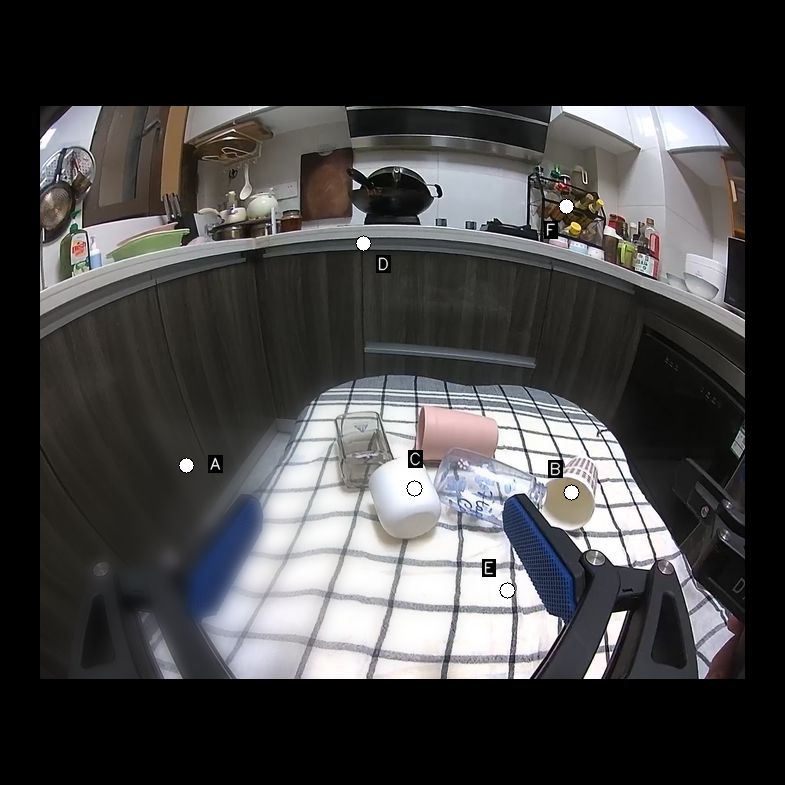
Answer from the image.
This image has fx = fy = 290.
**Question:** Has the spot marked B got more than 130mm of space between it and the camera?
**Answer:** yes

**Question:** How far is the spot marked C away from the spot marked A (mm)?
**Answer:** approximately 667mm

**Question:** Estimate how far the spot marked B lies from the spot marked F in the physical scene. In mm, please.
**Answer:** approximately 1270mm

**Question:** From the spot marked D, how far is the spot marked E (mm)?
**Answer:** approximately 889mm

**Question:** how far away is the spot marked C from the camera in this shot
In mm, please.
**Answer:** approximately 275mm

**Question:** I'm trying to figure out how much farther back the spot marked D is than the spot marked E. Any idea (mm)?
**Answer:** approximately 578mm

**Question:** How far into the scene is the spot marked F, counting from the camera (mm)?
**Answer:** approximately 915mm

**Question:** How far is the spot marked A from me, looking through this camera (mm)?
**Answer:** approximately 614mm

